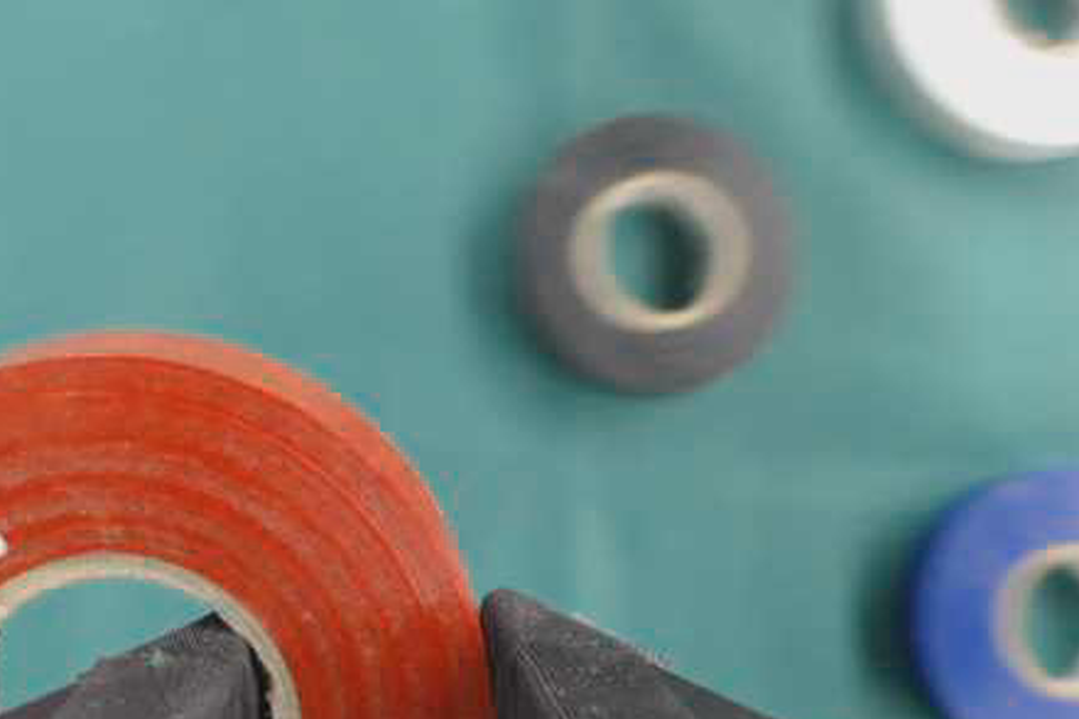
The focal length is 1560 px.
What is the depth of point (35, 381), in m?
0.14
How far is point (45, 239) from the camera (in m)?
0.39
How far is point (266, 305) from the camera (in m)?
0.39
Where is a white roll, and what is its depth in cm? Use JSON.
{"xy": [1009, 92], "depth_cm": 37.9}
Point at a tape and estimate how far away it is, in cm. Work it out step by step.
Pixel: (682, 170)
Opposite edges: (655, 116), (655, 391)
Size in the image = 391 - 116 = 275 px
Physical size ~ 6.6 cm
Depth = focal length * physical size / size in the image = 1560 * 6.6 / 275 = 37.4 cm
